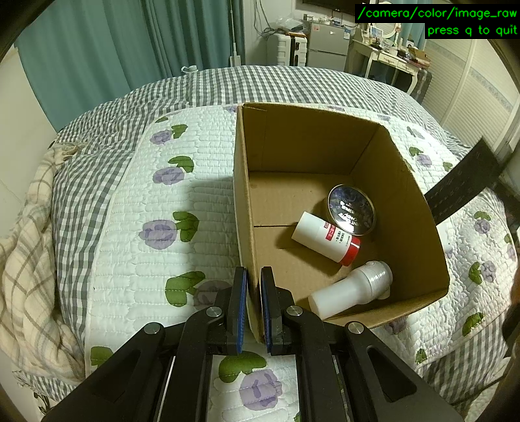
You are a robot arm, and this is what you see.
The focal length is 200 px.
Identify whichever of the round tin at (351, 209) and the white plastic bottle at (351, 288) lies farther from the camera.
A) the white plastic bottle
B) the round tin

B) the round tin

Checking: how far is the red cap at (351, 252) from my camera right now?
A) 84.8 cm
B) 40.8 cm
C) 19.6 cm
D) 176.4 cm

C) 19.6 cm

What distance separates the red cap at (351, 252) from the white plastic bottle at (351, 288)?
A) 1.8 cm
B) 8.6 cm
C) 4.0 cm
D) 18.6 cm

C) 4.0 cm

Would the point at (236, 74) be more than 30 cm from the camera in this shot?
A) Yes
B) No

A) Yes

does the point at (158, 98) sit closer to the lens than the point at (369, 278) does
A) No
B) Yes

A) No

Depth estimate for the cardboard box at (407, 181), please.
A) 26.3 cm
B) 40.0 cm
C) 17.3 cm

C) 17.3 cm

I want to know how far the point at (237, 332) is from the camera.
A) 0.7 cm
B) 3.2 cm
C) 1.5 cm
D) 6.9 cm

D) 6.9 cm

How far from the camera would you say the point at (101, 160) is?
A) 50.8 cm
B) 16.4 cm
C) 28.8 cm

C) 28.8 cm

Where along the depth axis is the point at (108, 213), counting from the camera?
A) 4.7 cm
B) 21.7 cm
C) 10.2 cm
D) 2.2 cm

B) 21.7 cm

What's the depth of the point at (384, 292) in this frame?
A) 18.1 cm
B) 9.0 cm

A) 18.1 cm

